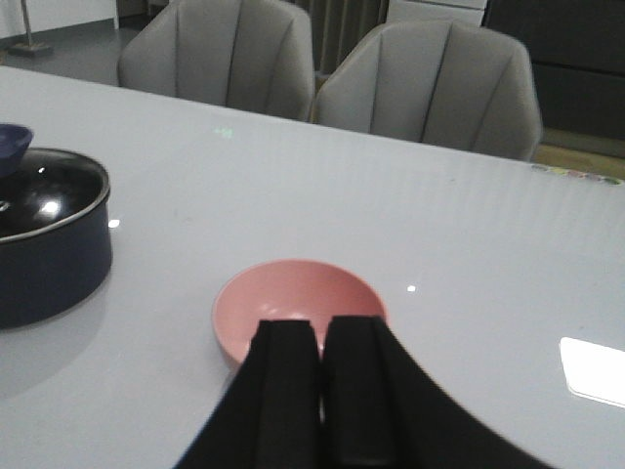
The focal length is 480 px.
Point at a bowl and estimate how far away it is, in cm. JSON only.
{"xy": [285, 288], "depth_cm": 42.6}
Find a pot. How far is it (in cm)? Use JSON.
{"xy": [55, 238], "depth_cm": 38.1}
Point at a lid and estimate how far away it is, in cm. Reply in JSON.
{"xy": [55, 186], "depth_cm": 42.9}
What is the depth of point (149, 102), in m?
0.932
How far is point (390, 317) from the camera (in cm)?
46.2
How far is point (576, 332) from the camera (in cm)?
46.6
